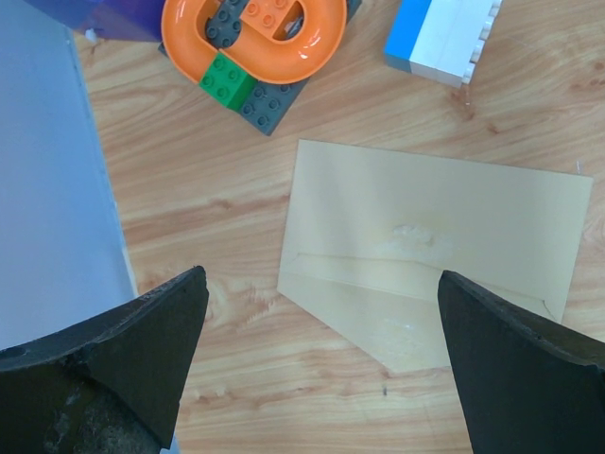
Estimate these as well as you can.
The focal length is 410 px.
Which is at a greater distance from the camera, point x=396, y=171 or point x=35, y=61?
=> point x=35, y=61
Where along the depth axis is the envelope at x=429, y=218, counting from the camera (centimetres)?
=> 31
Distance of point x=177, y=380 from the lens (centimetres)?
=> 12
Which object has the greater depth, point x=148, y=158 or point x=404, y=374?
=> point x=148, y=158
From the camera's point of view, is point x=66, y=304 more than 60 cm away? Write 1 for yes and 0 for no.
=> 0
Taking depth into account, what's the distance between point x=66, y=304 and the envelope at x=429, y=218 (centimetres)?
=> 32
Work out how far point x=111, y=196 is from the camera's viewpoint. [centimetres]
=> 41
